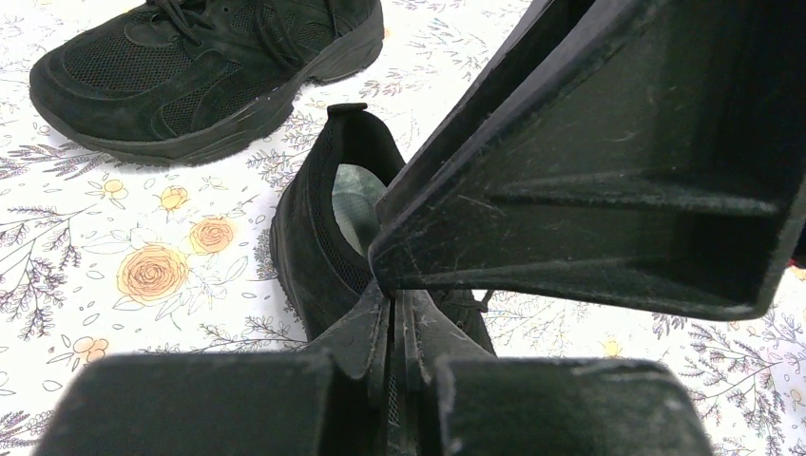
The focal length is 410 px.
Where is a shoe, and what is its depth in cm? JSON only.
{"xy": [169, 85], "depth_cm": 25.5}
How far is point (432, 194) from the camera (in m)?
0.086
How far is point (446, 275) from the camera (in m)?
0.096
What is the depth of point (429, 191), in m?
0.088
